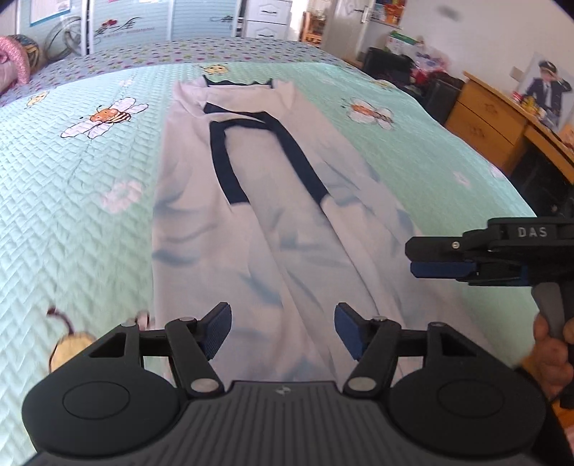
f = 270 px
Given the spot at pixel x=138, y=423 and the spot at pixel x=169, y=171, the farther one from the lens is the spot at pixel x=169, y=171.
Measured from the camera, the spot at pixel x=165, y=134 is 346 mm away.
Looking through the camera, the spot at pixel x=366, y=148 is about 432 mm away.
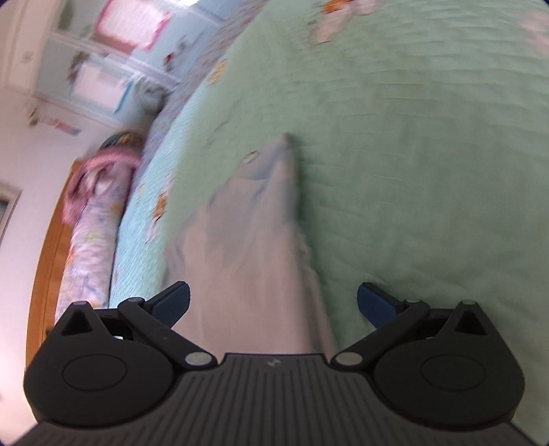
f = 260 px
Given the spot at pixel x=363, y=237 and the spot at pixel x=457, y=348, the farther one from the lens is the spot at pixel x=363, y=237.
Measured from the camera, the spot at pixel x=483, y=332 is 58 mm away.
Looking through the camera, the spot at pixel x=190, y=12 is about 1485 mm away.
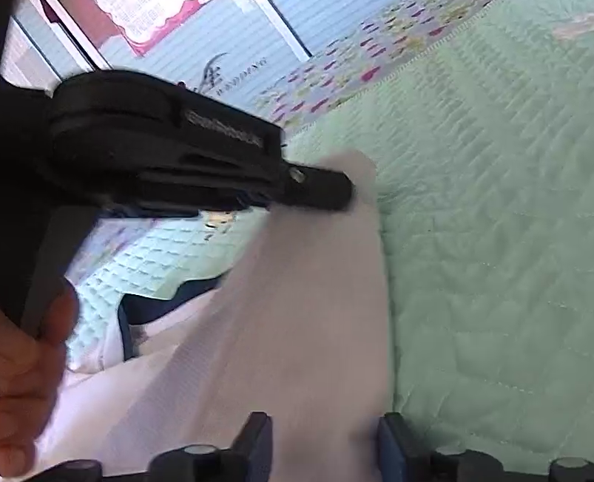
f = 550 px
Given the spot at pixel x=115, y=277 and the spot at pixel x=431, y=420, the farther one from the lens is the spot at pixel x=115, y=277.
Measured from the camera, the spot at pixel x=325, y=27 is 2051 mm away.
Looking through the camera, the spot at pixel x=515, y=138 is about 255 mm away.
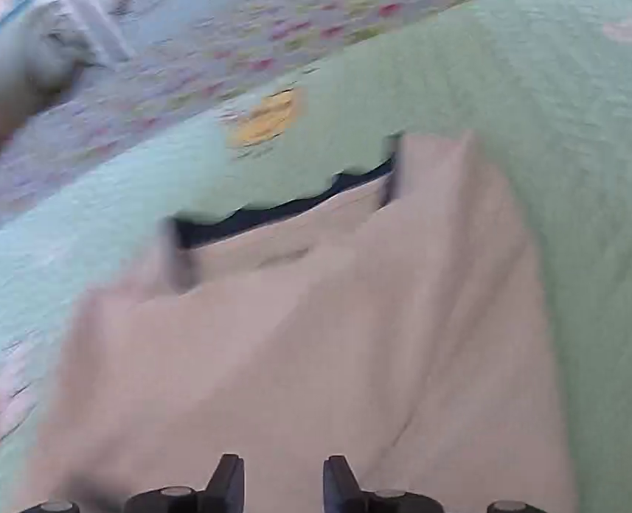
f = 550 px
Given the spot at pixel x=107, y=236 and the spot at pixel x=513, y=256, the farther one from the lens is the spot at pixel x=107, y=236.
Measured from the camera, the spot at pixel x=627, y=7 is 354 mm away.
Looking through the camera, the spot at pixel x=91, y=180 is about 596 mm away.
